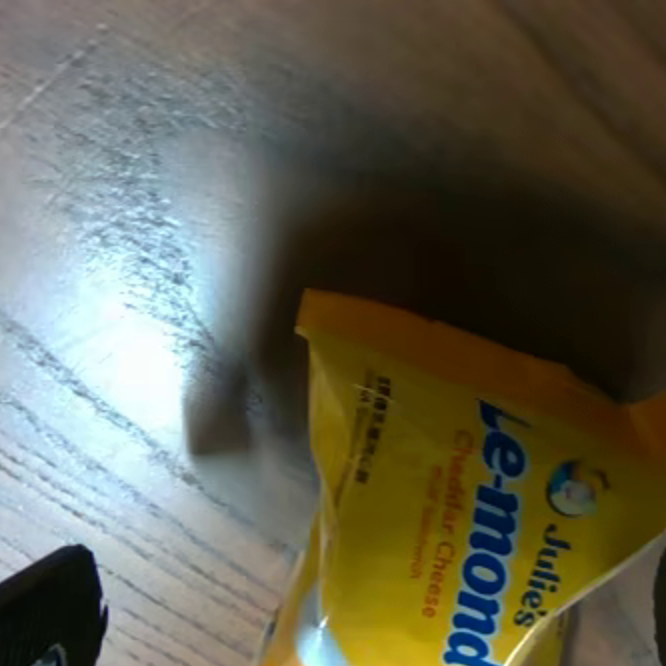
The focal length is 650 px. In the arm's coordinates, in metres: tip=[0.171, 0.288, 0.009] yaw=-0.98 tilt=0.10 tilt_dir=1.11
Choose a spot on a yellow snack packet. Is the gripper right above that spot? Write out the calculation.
Yellow snack packet: at (505, 481)
Going straight down, the gripper lands at: (366, 595)
Gap right in the image ≈ 0.018 m
Gap up in the image ≈ 0.023 m
Image right, in the arm's axes = (cos(yaw), sin(yaw)) = (cos(-0.98), sin(-0.98)) = (0.557, -0.830)
Image up, in the arm's axes = (-sin(yaw), cos(yaw)) = (0.830, 0.557)
Move = gap right · image right + gap up · image up = 0.018 · (0.557, -0.830) + 0.023 · (0.830, 0.557) = (0.029, -0.002) m
New position = tip + move = (0.171, 0.288) + (0.029, -0.002) = (0.200, 0.286) m
Length of the move = √(0.029² + (-0.002)²) = 0.029 m
Lined up (within 0.02 m)? 0.029 ≥ 0.02, so no
